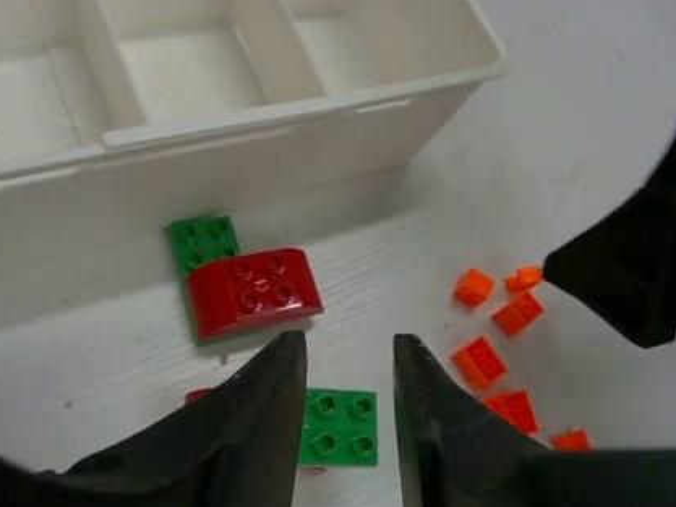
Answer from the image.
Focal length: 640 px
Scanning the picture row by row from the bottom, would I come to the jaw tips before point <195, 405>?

No.

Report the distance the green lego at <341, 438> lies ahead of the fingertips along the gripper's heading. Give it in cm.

3.2 centimeters.

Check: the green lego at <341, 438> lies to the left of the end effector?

Yes.

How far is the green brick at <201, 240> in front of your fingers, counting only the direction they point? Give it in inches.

5.2 inches.

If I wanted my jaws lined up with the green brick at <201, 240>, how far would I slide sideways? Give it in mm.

84 millimeters left.

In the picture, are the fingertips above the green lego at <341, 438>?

Yes.

